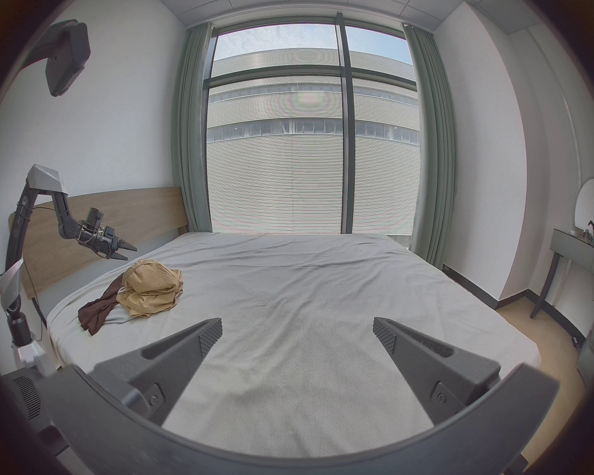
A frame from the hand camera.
Judging by depth only, is the point at (350, 127) nearer to the viewer than the point at (437, 302)?
Answer: no
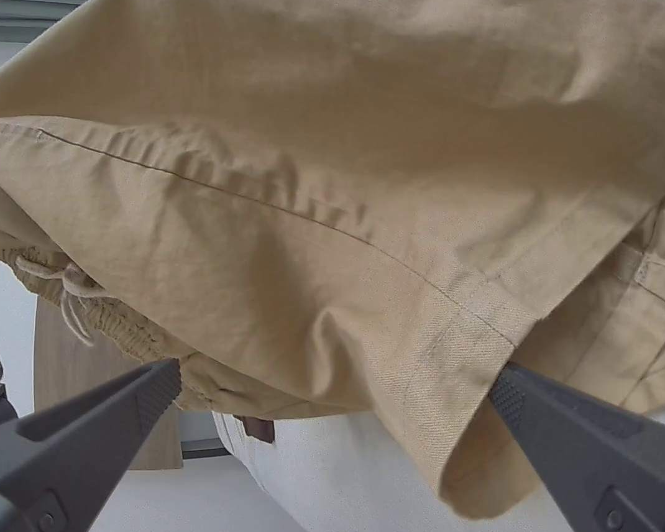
Judging by depth only, is the point at (192, 439) nearer to the viewer than the point at (352, 420)?
Answer: no
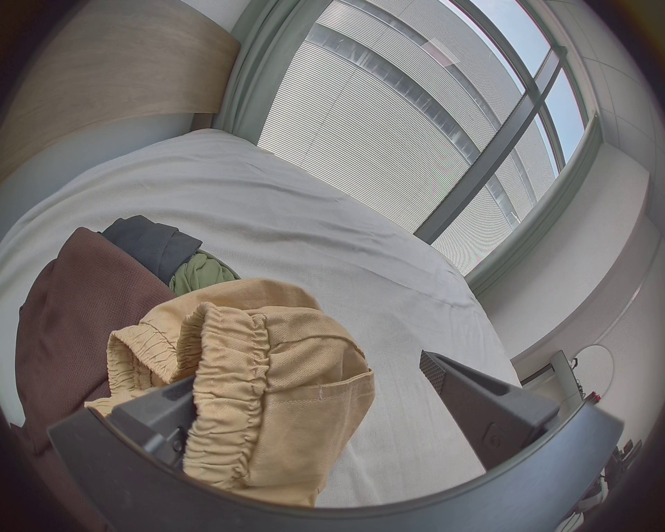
Judging by depth only, is the point at (406, 289) nearer to the viewer than the point at (455, 254)?
Answer: yes
